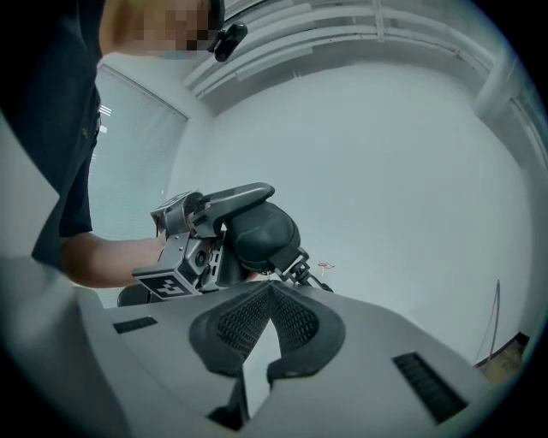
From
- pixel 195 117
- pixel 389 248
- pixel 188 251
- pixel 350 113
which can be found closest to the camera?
pixel 188 251

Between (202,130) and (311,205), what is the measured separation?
5.065ft

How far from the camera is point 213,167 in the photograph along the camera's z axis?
1111mm

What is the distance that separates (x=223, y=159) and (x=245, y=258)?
1.161m

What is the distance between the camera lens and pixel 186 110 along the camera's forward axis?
1.038 meters

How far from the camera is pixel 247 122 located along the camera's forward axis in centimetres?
104.5

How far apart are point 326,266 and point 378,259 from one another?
256mm

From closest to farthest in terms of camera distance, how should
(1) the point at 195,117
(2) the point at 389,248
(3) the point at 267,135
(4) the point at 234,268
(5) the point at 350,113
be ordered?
(4) the point at 234,268, (2) the point at 389,248, (5) the point at 350,113, (3) the point at 267,135, (1) the point at 195,117

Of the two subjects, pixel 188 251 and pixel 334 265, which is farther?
pixel 334 265

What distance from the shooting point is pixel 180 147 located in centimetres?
103.6

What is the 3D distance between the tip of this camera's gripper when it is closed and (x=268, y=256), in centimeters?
3.7

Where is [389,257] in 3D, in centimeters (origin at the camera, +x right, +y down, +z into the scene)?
(54.7, 18.9, 47.0)

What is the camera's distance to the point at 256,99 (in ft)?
3.581

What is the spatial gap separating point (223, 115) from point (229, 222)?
1804 millimetres

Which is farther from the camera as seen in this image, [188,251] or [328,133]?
[328,133]

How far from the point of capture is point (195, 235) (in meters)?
0.156

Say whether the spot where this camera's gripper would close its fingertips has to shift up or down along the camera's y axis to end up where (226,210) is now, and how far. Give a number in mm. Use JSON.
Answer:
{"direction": "up", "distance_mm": 61}

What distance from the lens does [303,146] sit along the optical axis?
75.8cm

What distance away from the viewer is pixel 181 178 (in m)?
1.069

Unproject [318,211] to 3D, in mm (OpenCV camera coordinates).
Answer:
(241, -27, 651)

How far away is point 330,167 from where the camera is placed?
0.664 meters

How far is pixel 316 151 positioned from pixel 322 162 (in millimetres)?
86

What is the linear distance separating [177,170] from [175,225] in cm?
127.0

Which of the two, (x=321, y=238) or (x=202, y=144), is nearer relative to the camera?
(x=321, y=238)

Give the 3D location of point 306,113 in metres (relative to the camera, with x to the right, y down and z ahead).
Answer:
(0.255, -0.776, 0.795)

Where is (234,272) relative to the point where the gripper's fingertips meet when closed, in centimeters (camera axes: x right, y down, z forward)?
(-4.5, 2.2, 5.6)

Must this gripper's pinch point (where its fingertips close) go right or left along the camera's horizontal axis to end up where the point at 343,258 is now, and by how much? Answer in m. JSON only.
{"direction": "right", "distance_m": 0.349}
